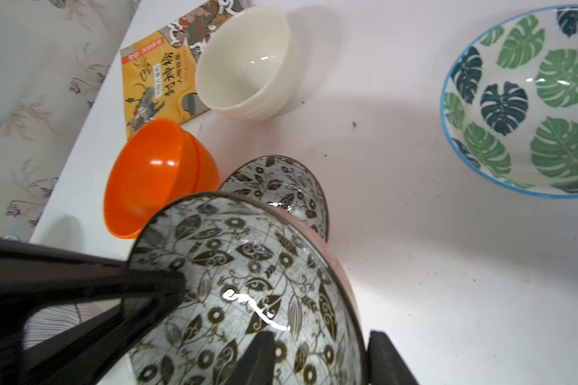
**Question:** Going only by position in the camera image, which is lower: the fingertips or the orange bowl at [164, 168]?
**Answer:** the fingertips

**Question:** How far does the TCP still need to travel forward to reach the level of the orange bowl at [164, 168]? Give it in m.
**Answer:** 0.220 m

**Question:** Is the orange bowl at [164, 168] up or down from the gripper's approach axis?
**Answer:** down

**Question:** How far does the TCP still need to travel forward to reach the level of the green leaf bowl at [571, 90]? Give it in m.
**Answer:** 0.145 m

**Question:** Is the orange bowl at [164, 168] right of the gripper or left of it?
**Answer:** left

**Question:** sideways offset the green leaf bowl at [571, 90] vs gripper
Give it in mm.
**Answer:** 184 mm right

